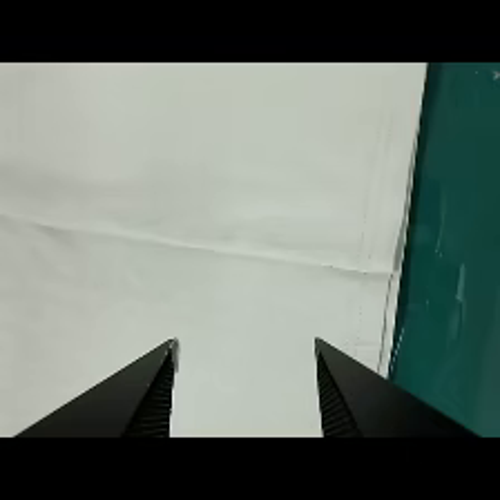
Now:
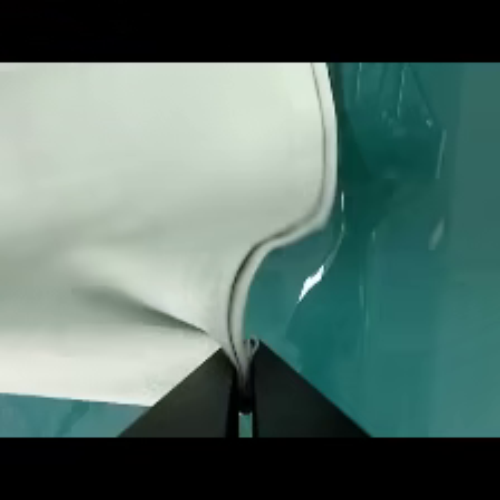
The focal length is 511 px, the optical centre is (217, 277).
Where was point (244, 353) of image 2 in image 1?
on the gripper
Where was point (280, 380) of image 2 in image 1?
on the gripper
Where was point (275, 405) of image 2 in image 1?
on the gripper
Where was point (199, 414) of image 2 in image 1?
on the gripper
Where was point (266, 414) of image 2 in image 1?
on the gripper
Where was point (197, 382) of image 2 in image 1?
on the gripper
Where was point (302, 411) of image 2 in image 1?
on the gripper
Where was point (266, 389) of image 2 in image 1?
on the gripper
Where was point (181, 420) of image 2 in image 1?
on the gripper
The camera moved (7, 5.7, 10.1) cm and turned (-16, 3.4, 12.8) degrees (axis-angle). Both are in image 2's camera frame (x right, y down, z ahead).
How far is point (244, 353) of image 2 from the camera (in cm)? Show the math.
Same point in image 1: it moves with the camera, so can't triangulate
Depth: about 15.4 cm
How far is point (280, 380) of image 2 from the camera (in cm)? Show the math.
Same point in image 1: it moves with the camera, so can't triangulate
Depth: about 13.4 cm
